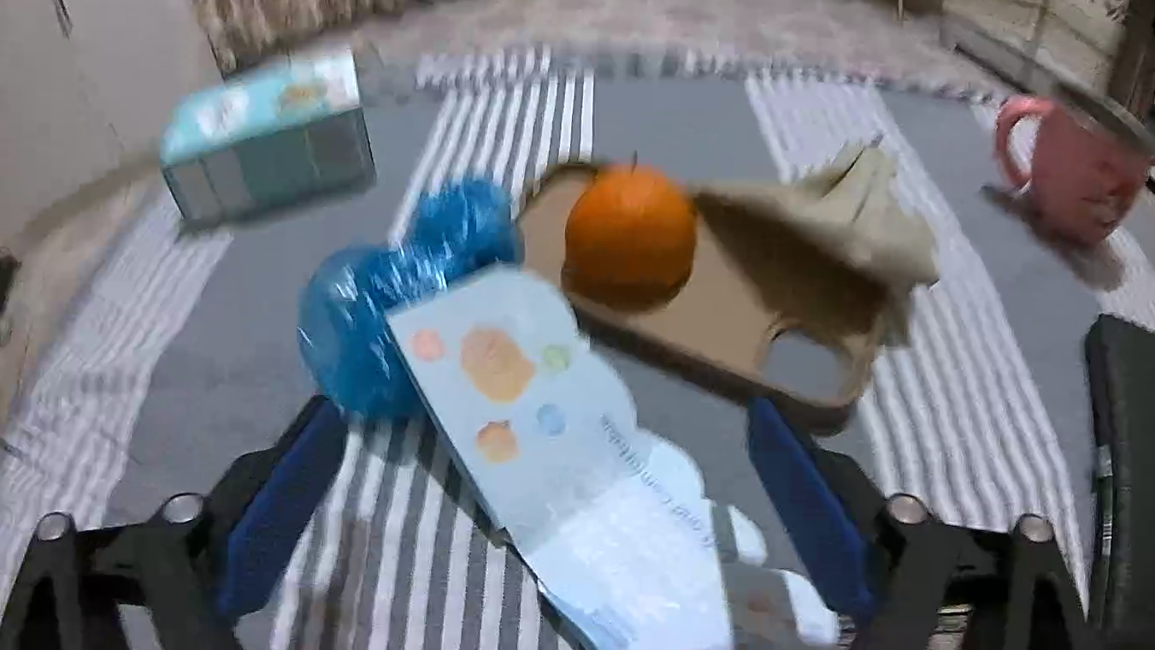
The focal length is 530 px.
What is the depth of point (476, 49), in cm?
157.6
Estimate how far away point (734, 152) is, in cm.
24.4
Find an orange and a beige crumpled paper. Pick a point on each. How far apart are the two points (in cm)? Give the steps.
Orange: pixel (629, 235), depth: about 17.0 cm
Beige crumpled paper: pixel (860, 218), depth: about 15.7 cm
Difference across the image: about 8.1 cm
Depth difference = 17.0 - 15.7 = 1.3 cm
Straight-line distance = sqrt(difference across the image^2 + depth difference^2) = sqrt(8.1^2 + 1.3^2) = 8.2 cm
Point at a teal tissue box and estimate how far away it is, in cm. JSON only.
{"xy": [270, 141], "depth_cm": 22.1}
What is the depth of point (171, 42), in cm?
112.9
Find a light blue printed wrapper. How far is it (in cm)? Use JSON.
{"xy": [586, 483], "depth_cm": 13.5}
